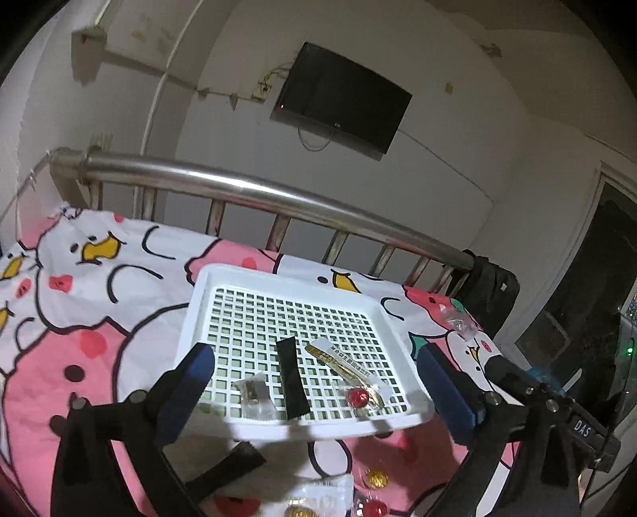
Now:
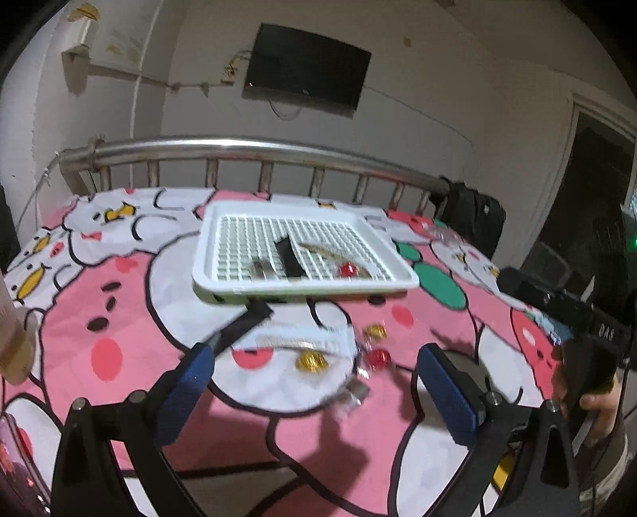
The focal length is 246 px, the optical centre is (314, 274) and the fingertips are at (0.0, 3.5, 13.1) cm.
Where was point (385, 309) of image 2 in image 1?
[391, 441]
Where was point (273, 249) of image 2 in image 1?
[273, 352]
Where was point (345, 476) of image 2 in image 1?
out of view
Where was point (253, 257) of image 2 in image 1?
[247, 363]
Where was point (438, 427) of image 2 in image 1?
out of view
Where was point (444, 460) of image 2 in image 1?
out of view
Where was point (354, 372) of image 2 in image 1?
out of view
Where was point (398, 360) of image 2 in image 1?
[393, 507]
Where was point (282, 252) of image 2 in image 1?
[283, 361]
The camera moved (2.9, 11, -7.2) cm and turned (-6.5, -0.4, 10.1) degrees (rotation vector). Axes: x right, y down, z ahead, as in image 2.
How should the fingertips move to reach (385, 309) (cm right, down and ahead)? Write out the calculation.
Same point in image 1: (391, 441)
Lens distortion: too large to triangulate
Estimated depth ≈ 33.4 cm
Right of the camera ≈ 9.9 cm
Down from the camera ≈ 4.9 cm
Offset = (right, down, depth) - fingertips = (9.9, 4.9, 33.4) - (0.0, 3.5, 13.1) = (9.9, 1.4, 20.3) cm
If I closed now, would that point be between the fingertips? no
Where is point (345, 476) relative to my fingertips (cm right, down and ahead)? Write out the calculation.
Same point in image 1: out of view, so can't triangulate
Estimated depth ≈ 14.7 cm
Right of the camera ≈ 2.5 cm
Down from the camera ≈ 16.3 cm
Offset = (right, down, depth) - fingertips = (2.5, 16.3, 14.7) - (0.0, 3.5, 13.1) = (2.5, 12.8, 1.6) cm
If I closed now, would that point be between the fingertips? no
